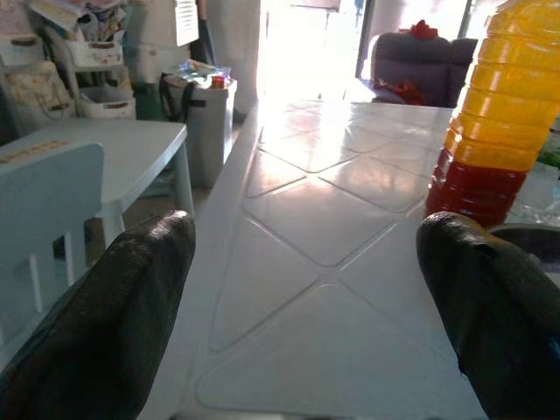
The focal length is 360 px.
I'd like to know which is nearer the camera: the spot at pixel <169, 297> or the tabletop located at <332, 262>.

The spot at pixel <169, 297>.

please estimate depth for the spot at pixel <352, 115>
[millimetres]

689 mm.

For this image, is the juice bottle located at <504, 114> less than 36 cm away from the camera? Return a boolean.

True

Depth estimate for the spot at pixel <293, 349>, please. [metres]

0.185 m.

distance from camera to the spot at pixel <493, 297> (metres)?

0.067 m.

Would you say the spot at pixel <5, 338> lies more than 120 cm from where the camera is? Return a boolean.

False

